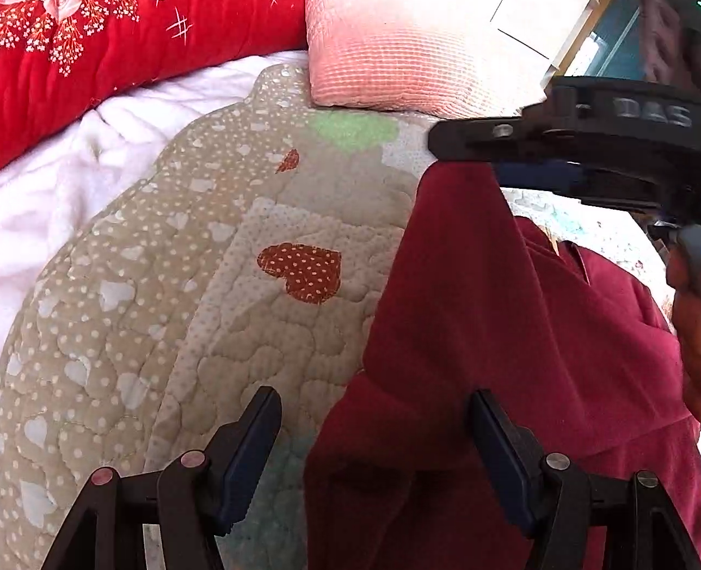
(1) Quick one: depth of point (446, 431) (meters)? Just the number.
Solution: 0.107
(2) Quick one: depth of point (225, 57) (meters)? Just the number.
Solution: 0.345
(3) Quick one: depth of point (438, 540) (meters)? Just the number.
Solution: 0.097
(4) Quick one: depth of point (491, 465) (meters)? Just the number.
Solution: 0.082
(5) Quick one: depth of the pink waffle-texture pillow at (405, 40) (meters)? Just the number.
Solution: 0.284
